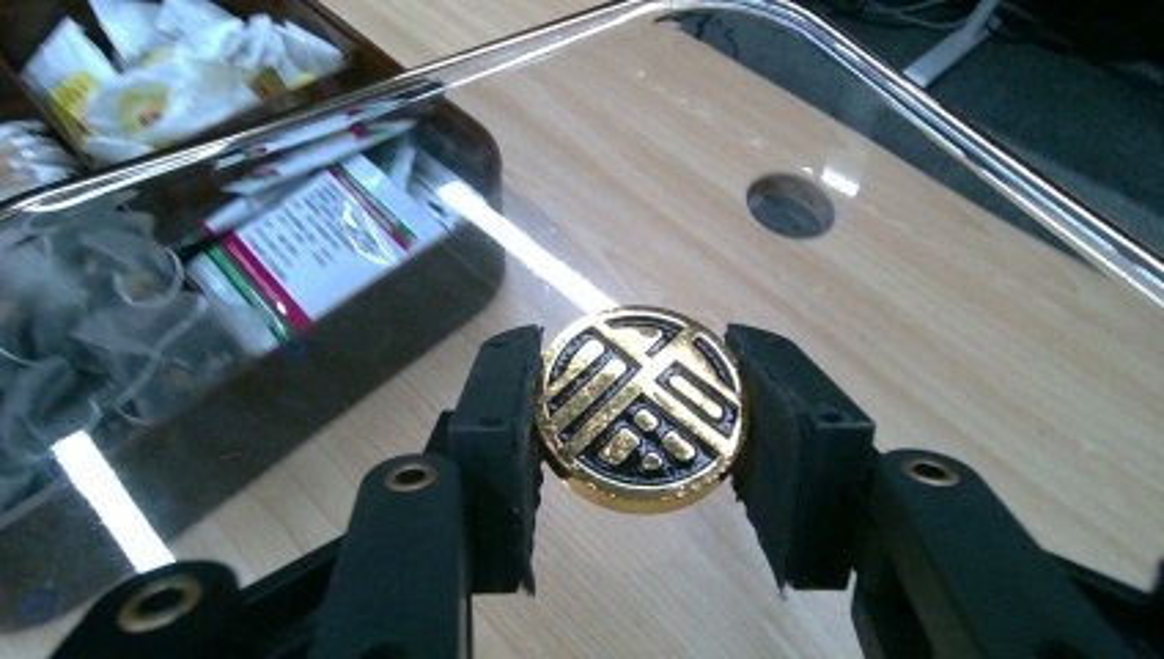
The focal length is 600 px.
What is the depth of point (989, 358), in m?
0.289
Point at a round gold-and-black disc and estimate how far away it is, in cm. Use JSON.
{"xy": [641, 415], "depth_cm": 8.9}
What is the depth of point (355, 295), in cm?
20.8
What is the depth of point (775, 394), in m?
0.080
